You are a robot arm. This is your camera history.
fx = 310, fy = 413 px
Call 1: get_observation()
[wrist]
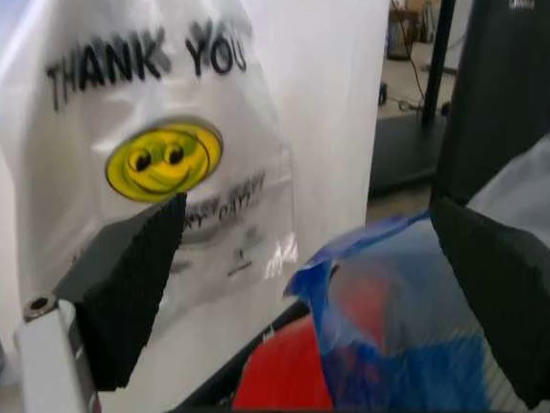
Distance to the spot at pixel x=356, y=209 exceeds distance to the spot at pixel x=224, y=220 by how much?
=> Depth difference is 13.8 inches.
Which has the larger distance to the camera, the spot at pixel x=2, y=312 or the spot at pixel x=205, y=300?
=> It's the spot at pixel x=205, y=300.
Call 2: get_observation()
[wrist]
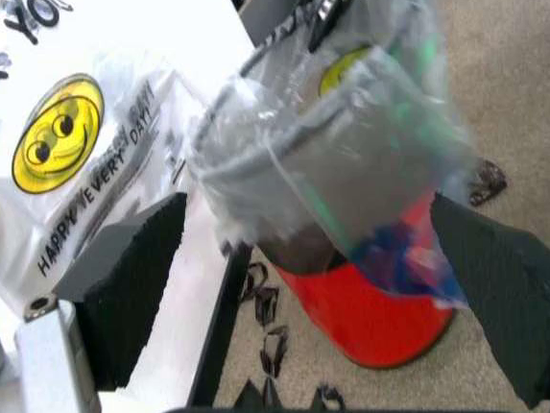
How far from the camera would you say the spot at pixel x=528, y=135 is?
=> Somewhere near 16.7 inches.
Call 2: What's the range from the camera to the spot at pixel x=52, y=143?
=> 14.5 inches, roughly.
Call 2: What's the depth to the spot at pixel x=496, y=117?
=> Around 18.5 inches.
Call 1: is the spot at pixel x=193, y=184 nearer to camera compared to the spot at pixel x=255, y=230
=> Yes
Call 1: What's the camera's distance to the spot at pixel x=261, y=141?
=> Around 15.5 inches.
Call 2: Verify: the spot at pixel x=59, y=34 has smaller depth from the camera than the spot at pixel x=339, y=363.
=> Yes
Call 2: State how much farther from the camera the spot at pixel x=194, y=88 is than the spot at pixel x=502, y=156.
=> That's about 6.6 inches.
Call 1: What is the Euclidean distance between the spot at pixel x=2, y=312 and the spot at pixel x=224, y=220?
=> It comes to 9.0 inches.
